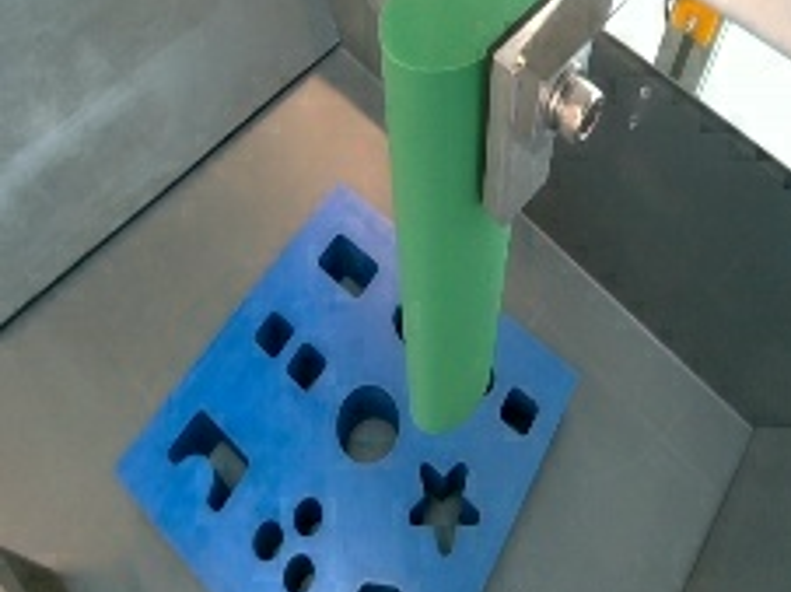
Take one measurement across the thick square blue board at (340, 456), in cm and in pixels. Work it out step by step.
Physical span ≈ 22.6 cm
Endpoints: (208, 351), (487, 573)
Span in the image = √((487 − 208)² + (573 − 351)²) = 357 px
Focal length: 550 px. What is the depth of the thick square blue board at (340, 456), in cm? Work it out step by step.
Depth = focal length × physical span ÷ span in the image = 550 × 22.6 ÷ 357 = 34.8 cm
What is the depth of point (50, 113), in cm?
46.4
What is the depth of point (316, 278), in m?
0.424
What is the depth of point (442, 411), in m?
0.222
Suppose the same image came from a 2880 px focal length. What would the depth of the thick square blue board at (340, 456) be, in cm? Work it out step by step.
Depth = focal length × physical span ÷ span in the image = 2880 × 22.6 ÷ 357 = 182.3 cm
